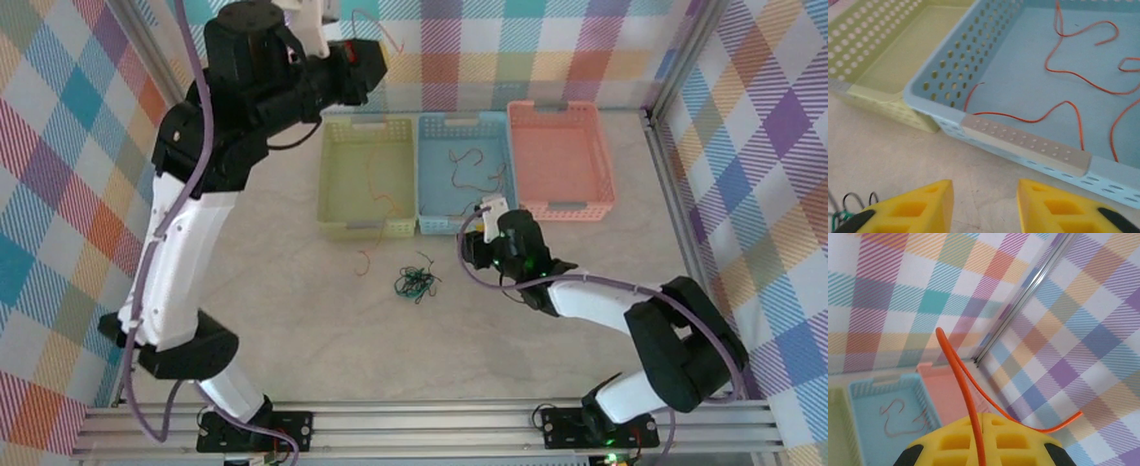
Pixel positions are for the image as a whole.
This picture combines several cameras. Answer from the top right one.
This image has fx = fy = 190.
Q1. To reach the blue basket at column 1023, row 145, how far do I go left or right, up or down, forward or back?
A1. 2.3 centimetres to the right, 0.7 centimetres up, 2.7 centimetres forward

